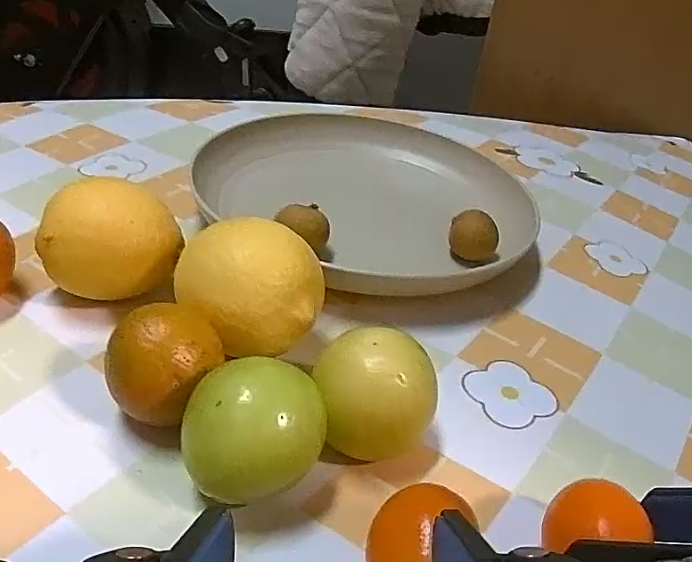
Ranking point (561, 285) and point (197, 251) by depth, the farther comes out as point (561, 285).
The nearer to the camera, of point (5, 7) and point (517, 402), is point (517, 402).
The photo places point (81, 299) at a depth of 291 mm.
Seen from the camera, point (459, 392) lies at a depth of 275 mm.
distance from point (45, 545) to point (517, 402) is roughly 196 mm
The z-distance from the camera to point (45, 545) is 186 mm.
